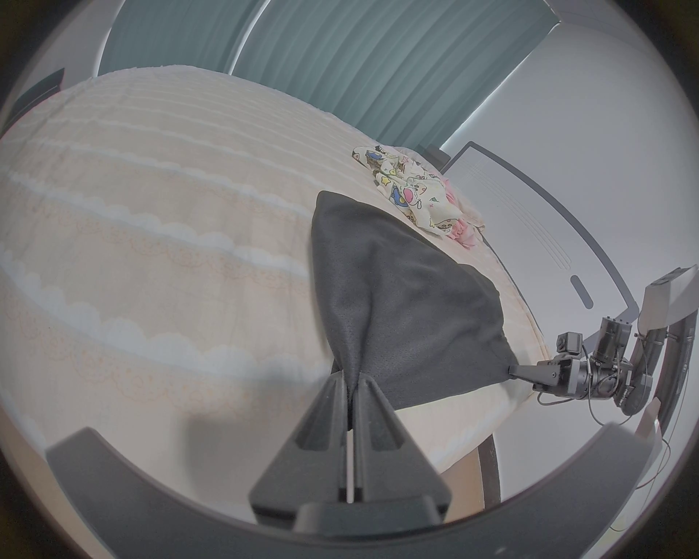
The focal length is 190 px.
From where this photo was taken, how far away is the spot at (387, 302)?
146 mm.
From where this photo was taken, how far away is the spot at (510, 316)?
436 mm.
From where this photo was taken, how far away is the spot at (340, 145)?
461 mm.
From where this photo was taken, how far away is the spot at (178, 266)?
89 mm.
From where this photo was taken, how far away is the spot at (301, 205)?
189 mm.
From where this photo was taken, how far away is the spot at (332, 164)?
319 mm.
